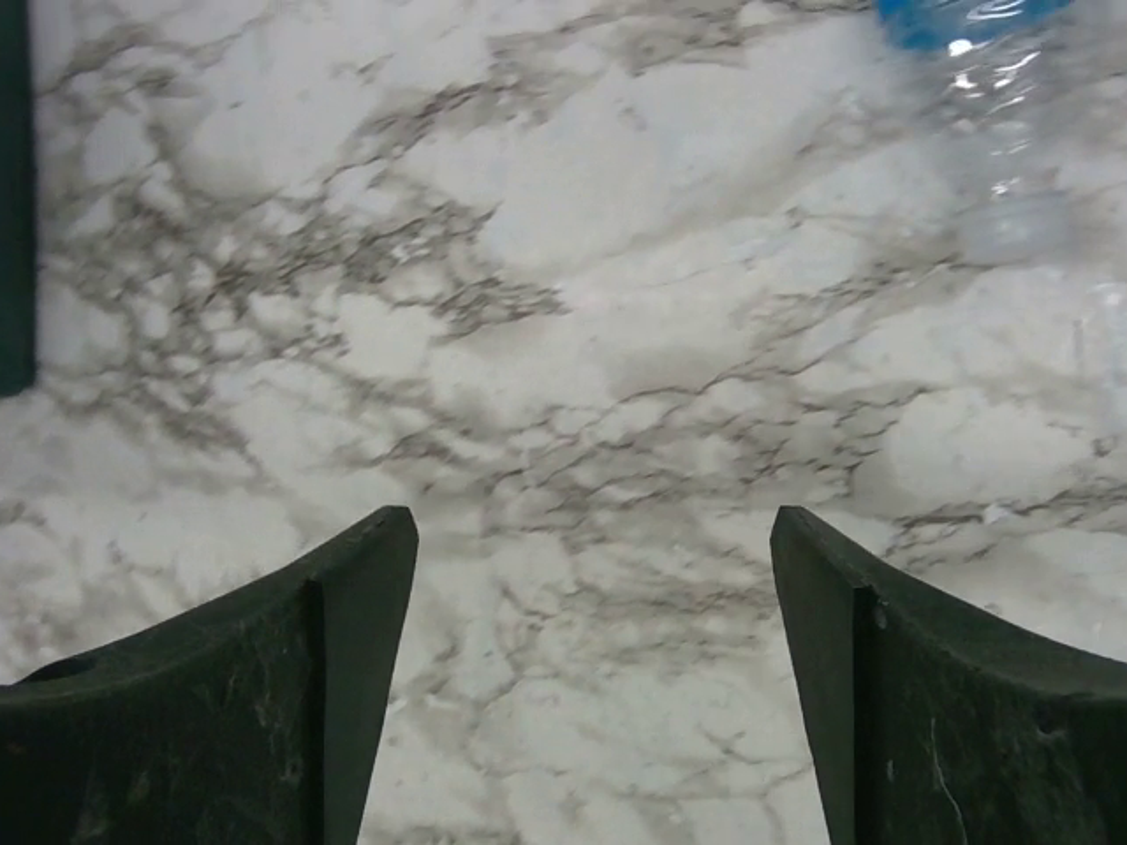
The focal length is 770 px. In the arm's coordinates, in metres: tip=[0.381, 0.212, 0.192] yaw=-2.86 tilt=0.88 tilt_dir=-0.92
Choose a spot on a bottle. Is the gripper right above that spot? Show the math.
Bottle: at (983, 44)
Spot straight below the gripper: (772, 445)
Gap right in the image ≈ 0.075 m
Gap up in the image ≈ 0.143 m
Image right, in the arm's axes = (cos(yaw), sin(yaw)) = (cos(-2.86), sin(-2.86)) = (-0.961, -0.278)
Image up, in the arm's axes = (-sin(yaw), cos(yaw)) = (0.278, -0.961)
Move = gap right × image right + gap up × image up = 0.075 × (-0.961, -0.278) + 0.143 × (0.278, -0.961) = (-0.032, -0.158) m
Goal = tip + move = (0.381, 0.212) + (-0.032, -0.158) = (0.349, 0.054) m
Length of the move = √((-0.032)² + (-0.158)²) = 0.161 m
Lined up (within 0.02 m)? 0.161 ≥ 0.02, so no
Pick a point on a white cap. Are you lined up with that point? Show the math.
White cap: at (1009, 229)
Spot straight below the gripper: (772, 445)
Gap right in the image ≈ 0.084 m
Gap up in the image ≈ 0.079 m
Image right, in the arm's axes = (cos(yaw), sin(yaw)) = (cos(-2.86), sin(-2.86)) = (-0.961, -0.278)
Image up, in the arm's axes = (-sin(yaw), cos(yaw)) = (0.278, -0.961)
Move = gap right × image right + gap up × image up = 0.084 × (-0.961, -0.278) + 0.079 × (0.278, -0.961) = (-0.059, -0.099) m
Goal = tip + move = (0.381, 0.212) + (-0.059, -0.099) = (0.322, 0.113) m
Length of the move = √((-0.059)² + (-0.099)²) = 0.115 m
Lined up (within 0.02 m)? 0.115 ≥ 0.02, so no
